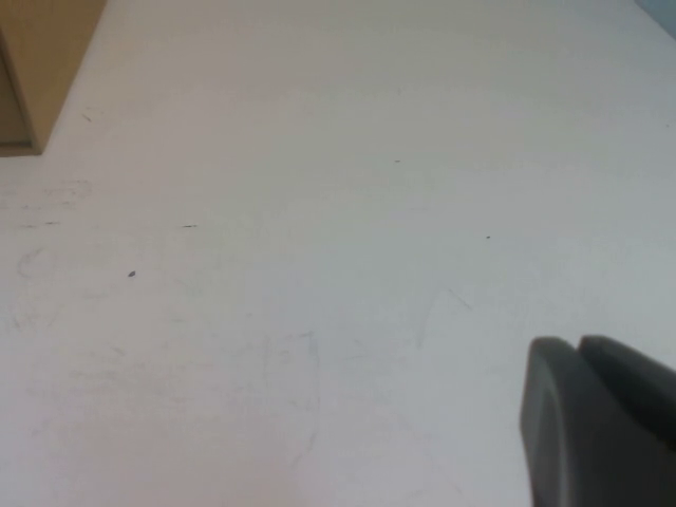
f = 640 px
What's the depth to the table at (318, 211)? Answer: 0.372 meters
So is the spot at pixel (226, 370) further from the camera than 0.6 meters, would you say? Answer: No
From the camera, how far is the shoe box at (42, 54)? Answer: 0.444 meters
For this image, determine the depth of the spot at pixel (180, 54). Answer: 0.542 meters
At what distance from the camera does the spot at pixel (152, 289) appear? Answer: 0.324 meters
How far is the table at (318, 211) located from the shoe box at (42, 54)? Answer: 0.234 meters
